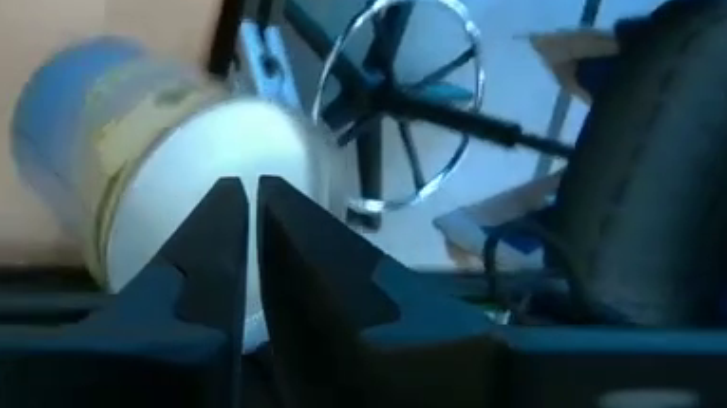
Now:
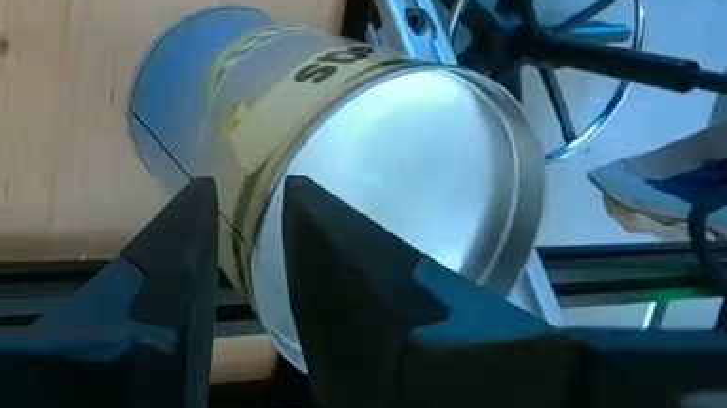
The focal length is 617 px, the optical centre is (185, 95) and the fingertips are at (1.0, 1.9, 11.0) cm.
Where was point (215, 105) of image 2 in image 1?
[88, 120]
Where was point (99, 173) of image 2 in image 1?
out of view
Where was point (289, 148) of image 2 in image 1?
[140, 159]
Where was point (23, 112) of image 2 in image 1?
out of view
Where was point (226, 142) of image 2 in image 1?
[94, 151]
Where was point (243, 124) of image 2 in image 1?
[108, 136]
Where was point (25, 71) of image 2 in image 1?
out of view
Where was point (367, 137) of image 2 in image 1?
[208, 154]
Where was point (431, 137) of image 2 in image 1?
[258, 161]
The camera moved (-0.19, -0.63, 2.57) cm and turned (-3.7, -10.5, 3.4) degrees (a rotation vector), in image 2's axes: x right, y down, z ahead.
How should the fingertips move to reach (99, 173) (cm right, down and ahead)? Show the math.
In image 1: out of view, so can't triangulate
Depth ~ 20.1 cm
Right of the camera = (x - centre x) * depth / focal length = (99 - 185) * 20.1 / 617 = -2.8 cm
Down from the camera = (y - centre y) * depth / focal length = (173 - 95) * 20.1 / 617 = 2.5 cm
From the fingertips = (right, down, depth) - fingertips = (-2.8, 2.5, 20.1) - (1.0, 1.9, 11.0) = (-3.8, 0.6, 9.1) cm
Would the fingertips close on that exact spot? no
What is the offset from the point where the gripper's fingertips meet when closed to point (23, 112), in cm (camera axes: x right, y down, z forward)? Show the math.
In image 1: out of view, so can't triangulate
Depth ~ 18.8 cm
Right of the camera = (x - centre x) * depth / focal length = (23 - 185) * 18.8 / 617 = -4.9 cm
Down from the camera = (y - centre y) * depth / focal length = (112 - 95) * 18.8 / 617 = 0.5 cm
From the fingertips = (right, down, depth) - fingertips = (-4.9, 0.5, 18.8) - (1.0, 1.9, 11.0) = (-5.9, -1.4, 7.8) cm
Would the fingertips close on that exact spot? no
